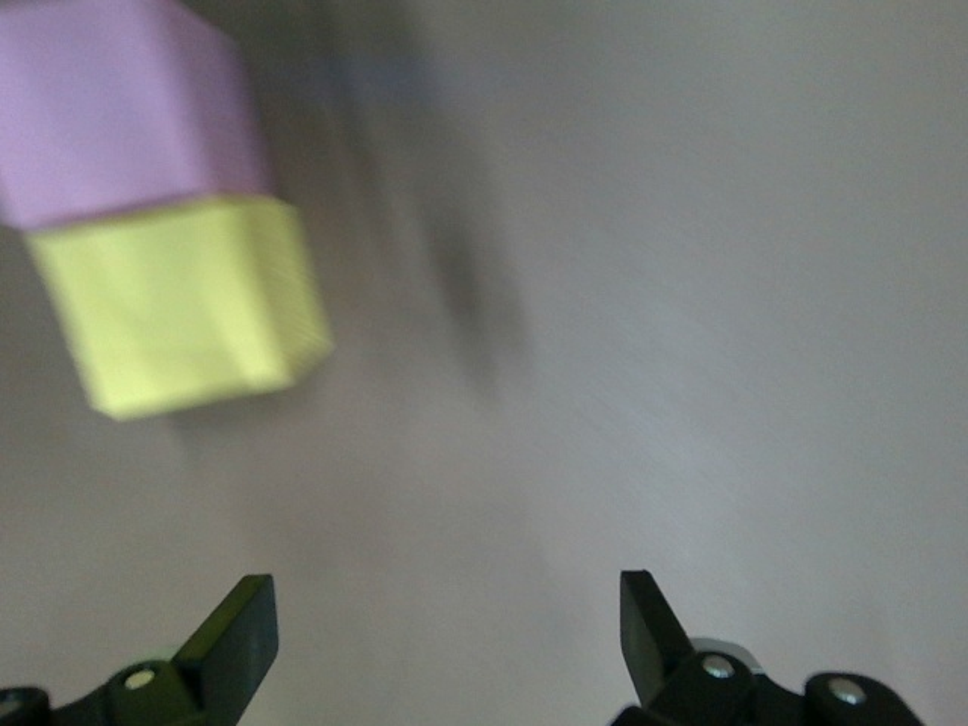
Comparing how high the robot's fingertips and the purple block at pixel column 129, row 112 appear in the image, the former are lower.
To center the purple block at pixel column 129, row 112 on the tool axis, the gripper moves 0.094 m left and 0.132 m up.
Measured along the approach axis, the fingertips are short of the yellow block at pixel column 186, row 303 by 0.023 m.
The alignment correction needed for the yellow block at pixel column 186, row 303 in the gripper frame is 0.080 m left and 0.077 m up.
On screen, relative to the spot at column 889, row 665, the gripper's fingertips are higher.
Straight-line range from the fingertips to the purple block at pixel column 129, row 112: 0.164 m.
